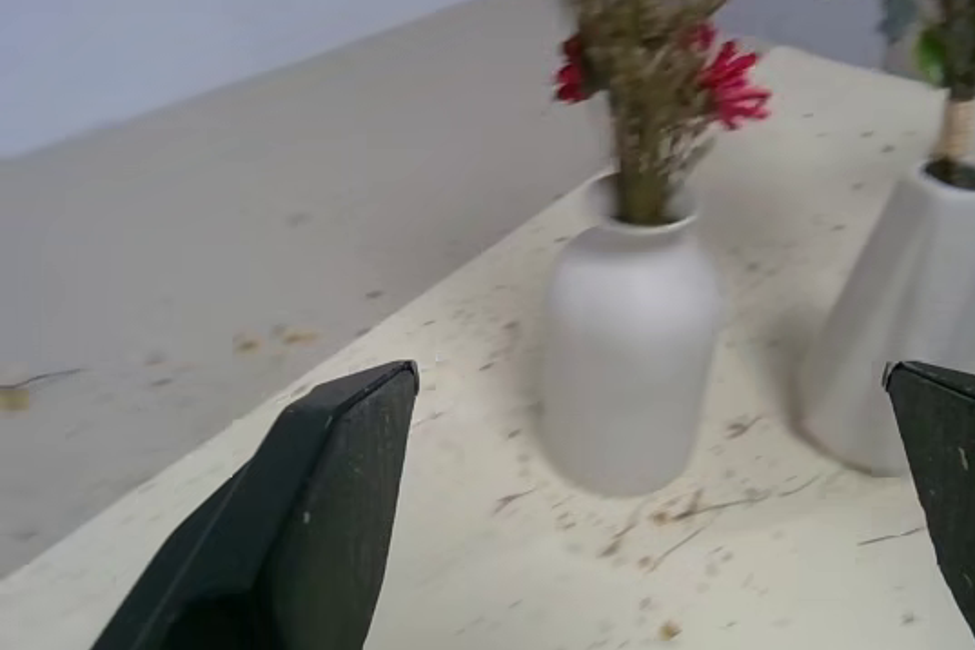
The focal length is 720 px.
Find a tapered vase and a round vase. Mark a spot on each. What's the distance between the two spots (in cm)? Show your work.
Tapered vase: pixel (912, 315), depth ≈ 30.6 cm
Round vase: pixel (627, 353), depth ≈ 29.1 cm
Offset across the image ≈ 12.4 cm
Depth offset = 30.6 - 29.1 = 1.5 cm
Straight-line distance = sqrt(offset across the image^2 + depth offset^2) = sqrt(12.4^2 + 1.5^2) = 12.5 cm
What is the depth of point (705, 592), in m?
0.286
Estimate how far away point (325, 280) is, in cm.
42.0
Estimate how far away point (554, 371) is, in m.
0.312
